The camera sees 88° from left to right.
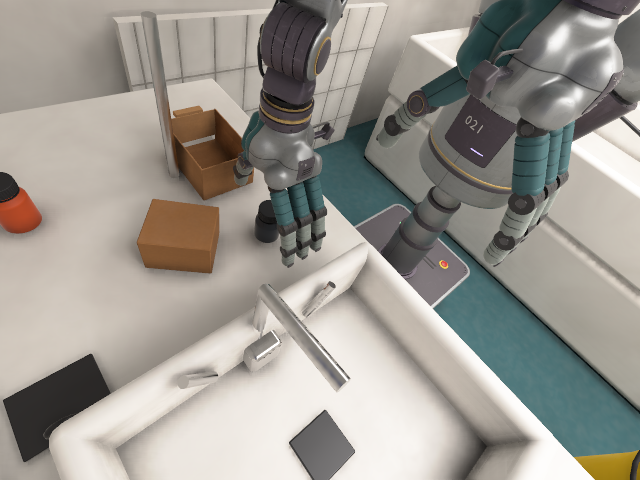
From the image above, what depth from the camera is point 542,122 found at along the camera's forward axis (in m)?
0.317

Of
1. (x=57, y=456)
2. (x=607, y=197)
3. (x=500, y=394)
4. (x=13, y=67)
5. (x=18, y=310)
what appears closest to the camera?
(x=57, y=456)

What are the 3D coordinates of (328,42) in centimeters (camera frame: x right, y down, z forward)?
(1.1, -25.7, 43.2)

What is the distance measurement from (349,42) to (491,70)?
1839mm

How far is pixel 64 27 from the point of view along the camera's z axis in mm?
1097

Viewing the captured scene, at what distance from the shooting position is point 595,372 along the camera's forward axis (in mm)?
1804

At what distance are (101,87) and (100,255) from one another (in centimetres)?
98.3

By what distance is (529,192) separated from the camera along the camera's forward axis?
0.357 m

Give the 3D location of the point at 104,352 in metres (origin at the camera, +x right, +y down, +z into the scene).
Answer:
(-0.367, 0.192, 0.565)

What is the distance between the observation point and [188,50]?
4.324ft

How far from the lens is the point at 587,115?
0.744 m

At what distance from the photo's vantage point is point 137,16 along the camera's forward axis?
45.62 inches

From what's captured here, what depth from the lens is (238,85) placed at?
62.46 inches

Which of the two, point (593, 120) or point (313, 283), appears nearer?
point (313, 283)

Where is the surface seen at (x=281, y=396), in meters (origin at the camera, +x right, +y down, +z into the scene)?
(-0.066, 0.268, 0.570)

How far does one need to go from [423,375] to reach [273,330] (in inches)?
12.38

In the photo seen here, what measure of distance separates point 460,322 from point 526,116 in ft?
5.505

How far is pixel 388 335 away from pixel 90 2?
4.559 ft

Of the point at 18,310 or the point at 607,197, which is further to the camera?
the point at 607,197

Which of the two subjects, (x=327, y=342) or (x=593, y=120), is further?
(x=593, y=120)

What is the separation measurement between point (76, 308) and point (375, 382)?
22.04 inches

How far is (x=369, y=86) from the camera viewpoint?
7.956 feet

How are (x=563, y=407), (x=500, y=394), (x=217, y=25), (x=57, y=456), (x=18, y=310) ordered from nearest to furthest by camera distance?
(x=57, y=456) → (x=500, y=394) → (x=18, y=310) → (x=217, y=25) → (x=563, y=407)
